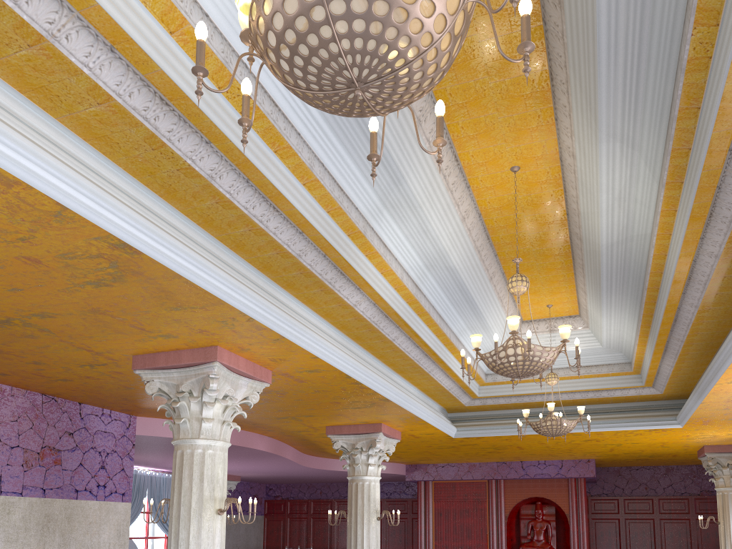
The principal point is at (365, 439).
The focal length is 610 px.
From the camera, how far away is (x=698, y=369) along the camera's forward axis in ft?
29.0

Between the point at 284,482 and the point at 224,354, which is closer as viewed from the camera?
the point at 224,354

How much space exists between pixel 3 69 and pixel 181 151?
99cm

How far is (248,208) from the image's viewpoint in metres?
4.51

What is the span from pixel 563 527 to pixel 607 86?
13602mm

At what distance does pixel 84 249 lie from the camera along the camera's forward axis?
3.91 meters

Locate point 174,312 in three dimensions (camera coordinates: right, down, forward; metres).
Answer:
(-1.58, -1.04, 5.06)

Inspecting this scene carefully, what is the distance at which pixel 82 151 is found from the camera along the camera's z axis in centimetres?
376

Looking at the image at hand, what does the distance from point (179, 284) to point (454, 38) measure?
3.06 metres

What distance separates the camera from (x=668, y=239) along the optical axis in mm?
5506

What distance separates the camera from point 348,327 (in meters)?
7.11

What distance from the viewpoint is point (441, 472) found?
1683cm

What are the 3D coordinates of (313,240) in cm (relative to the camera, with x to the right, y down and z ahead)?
(-44, -168, 518)

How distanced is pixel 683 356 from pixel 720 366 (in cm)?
151

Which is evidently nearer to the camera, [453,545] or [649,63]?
[649,63]

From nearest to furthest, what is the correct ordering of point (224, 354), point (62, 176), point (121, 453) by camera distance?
point (62, 176), point (224, 354), point (121, 453)

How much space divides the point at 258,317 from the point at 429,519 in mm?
12587

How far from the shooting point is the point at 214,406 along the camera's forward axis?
20.2 feet

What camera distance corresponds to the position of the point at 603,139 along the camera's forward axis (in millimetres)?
4688

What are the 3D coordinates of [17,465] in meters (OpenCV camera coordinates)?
(-4.48, 0.33, 7.86)

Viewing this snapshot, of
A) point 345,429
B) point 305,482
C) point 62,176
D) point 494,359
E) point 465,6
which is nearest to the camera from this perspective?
point 465,6

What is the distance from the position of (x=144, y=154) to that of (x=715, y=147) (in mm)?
3601

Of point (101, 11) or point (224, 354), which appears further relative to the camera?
point (224, 354)
